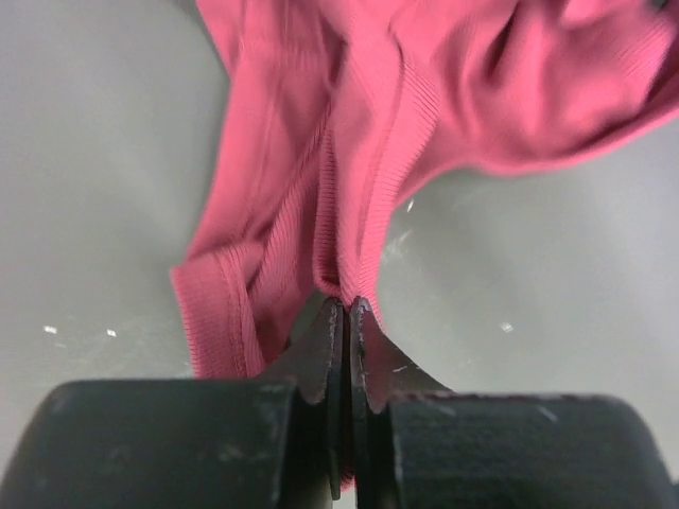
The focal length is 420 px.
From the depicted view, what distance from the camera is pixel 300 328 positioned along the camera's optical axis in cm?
16.7

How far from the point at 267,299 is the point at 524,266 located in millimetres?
116

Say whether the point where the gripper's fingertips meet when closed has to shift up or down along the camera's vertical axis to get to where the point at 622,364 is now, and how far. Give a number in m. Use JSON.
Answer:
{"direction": "down", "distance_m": 0.035}

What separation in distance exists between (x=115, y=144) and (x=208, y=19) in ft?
0.192

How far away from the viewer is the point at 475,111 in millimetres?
172

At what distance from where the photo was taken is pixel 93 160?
5.99 inches

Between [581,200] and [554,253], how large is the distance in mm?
29

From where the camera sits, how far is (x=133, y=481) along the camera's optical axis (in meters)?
0.030

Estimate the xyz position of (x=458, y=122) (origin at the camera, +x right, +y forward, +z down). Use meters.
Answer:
(0.047, 0.171, -0.055)

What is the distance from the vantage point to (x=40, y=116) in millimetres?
148

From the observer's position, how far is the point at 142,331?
0.520ft

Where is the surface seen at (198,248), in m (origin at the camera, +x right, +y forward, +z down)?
(-0.055, 0.156, -0.003)

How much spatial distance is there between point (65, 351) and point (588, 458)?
0.175m

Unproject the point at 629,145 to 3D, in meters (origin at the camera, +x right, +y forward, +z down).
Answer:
(0.136, 0.196, -0.053)

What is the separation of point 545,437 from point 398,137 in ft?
0.426

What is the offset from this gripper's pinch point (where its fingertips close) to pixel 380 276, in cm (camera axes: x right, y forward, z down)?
(1.4, 2.7, -1.0)

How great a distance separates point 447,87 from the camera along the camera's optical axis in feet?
0.552

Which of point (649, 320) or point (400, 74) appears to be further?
point (649, 320)

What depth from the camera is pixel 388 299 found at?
17.7 cm

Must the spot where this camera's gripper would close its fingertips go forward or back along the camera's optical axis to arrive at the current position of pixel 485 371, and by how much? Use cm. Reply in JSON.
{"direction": "forward", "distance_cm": 3.8}

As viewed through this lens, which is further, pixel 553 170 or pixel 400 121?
pixel 553 170

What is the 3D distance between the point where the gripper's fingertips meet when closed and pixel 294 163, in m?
0.059

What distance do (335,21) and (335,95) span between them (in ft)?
0.082

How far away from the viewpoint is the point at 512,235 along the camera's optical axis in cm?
18.7

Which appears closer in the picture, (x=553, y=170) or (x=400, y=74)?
(x=400, y=74)
